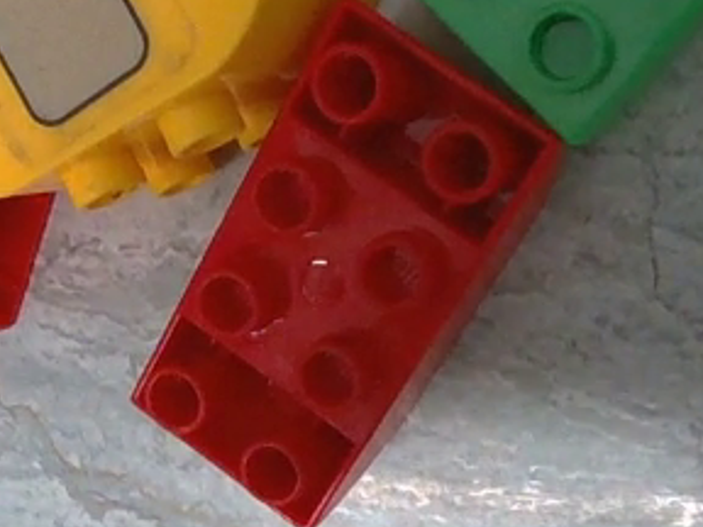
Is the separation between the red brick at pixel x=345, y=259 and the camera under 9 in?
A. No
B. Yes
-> B. Yes
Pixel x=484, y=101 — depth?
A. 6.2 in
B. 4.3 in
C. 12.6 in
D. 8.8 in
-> B. 4.3 in
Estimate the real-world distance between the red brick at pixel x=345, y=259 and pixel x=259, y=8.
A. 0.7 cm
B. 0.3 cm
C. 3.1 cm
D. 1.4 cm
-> C. 3.1 cm
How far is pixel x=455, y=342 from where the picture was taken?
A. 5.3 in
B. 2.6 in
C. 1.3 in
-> A. 5.3 in
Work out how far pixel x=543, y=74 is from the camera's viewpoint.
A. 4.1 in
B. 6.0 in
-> A. 4.1 in
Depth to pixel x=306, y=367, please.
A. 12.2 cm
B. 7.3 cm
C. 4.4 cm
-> A. 12.2 cm
